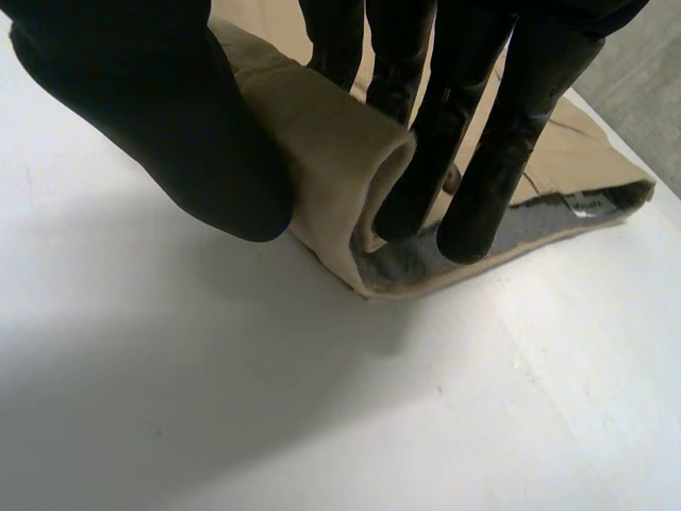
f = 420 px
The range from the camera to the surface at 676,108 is 0.557m.
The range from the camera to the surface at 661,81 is 0.569m.
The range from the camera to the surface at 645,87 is 0.583m.
